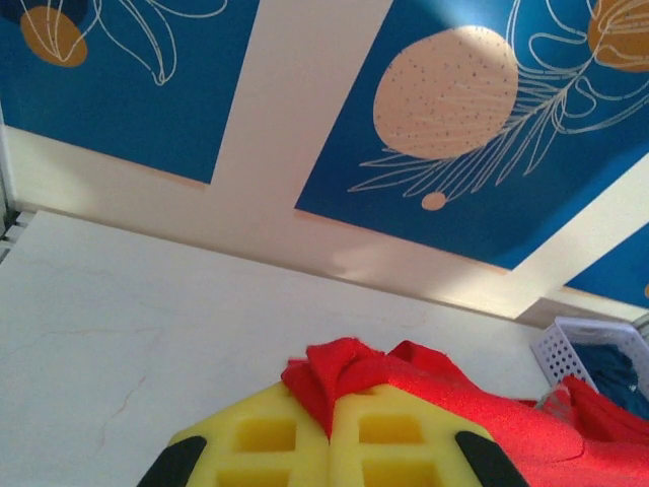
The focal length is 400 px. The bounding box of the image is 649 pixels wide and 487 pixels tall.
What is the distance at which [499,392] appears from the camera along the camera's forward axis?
68.4 centimetres

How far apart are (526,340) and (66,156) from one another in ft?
2.82

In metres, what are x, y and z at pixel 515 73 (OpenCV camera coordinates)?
(0.219, -0.194, 0.454)

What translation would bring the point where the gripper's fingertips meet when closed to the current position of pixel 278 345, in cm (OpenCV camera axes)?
(-6.9, 11.4, 48.4)

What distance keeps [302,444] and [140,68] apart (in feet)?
1.58

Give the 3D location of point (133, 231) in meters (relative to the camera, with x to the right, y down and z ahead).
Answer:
(-0.295, -0.017, 0.610)

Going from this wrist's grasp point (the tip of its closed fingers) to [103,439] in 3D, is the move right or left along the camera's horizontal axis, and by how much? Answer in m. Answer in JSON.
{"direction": "left", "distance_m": 0.238}

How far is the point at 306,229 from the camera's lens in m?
0.62

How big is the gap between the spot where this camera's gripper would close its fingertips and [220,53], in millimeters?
428

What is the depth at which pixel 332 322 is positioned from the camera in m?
0.64

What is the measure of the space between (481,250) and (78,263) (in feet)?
2.02

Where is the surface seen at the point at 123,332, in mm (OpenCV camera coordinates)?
(-256, 113, 503)

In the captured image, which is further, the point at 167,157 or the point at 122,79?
the point at 167,157

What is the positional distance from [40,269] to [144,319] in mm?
148

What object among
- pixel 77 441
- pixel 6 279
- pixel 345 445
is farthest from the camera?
pixel 6 279

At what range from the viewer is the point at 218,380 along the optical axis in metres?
0.51

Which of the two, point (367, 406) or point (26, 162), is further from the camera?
point (26, 162)

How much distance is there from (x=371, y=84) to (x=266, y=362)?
38.5 centimetres

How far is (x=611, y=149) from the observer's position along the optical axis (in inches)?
20.97

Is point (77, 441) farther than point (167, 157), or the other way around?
point (167, 157)

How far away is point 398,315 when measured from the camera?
711mm

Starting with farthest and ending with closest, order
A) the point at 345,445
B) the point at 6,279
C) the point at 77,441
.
the point at 6,279, the point at 77,441, the point at 345,445

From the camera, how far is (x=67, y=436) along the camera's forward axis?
410mm

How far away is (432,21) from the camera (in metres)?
0.41

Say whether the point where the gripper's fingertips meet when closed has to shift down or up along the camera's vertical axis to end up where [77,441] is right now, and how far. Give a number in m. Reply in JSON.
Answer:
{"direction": "down", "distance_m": 0.172}

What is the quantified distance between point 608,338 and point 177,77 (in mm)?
943

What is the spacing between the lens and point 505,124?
501 mm
